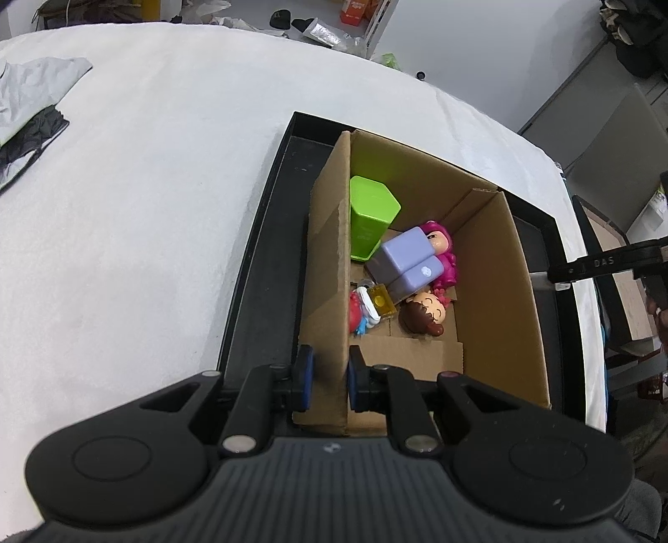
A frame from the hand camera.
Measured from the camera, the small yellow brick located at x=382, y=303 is 22.8 cm away.
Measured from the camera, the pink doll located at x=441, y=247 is 25.2 cm away.
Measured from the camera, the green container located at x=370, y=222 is 21.8 cm away.
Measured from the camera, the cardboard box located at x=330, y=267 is 16.8 cm away.
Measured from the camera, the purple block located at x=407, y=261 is 22.4 cm away.
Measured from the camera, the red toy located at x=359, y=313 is 21.4 cm away.
